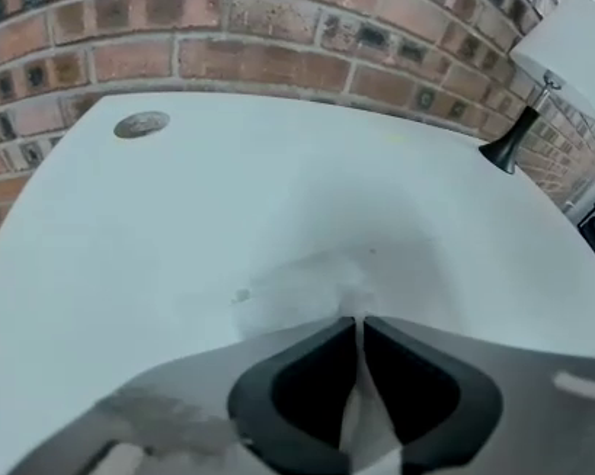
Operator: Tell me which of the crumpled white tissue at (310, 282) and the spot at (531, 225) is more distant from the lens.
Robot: The spot at (531, 225)
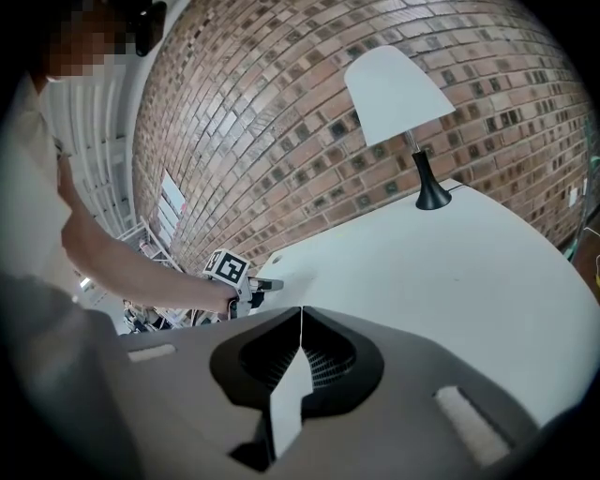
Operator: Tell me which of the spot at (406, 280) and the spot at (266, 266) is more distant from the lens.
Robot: The spot at (266, 266)
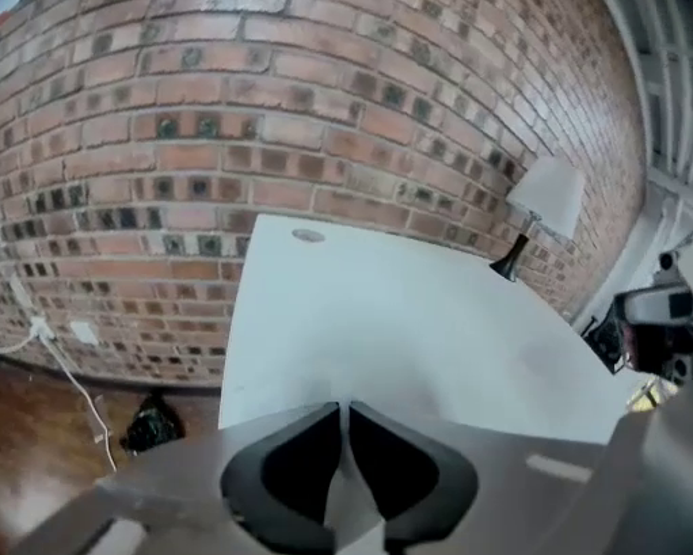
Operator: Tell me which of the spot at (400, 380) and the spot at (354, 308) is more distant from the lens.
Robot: The spot at (354, 308)
